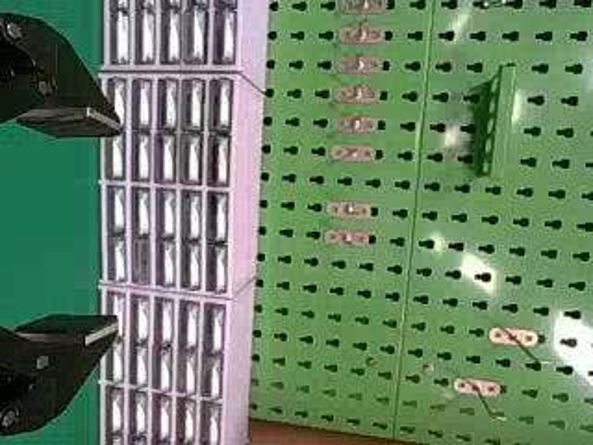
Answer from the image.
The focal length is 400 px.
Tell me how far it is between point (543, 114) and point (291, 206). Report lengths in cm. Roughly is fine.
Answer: Straight line: 45 centimeters.
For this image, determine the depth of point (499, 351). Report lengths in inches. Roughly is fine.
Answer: It's 27 inches away.
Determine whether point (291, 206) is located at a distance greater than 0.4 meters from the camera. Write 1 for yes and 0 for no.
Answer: 1
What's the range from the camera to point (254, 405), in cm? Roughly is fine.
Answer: Depth: 79 centimeters.
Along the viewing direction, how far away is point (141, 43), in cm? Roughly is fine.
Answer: It's 59 centimeters away.
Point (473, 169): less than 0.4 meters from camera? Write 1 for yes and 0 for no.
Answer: 0
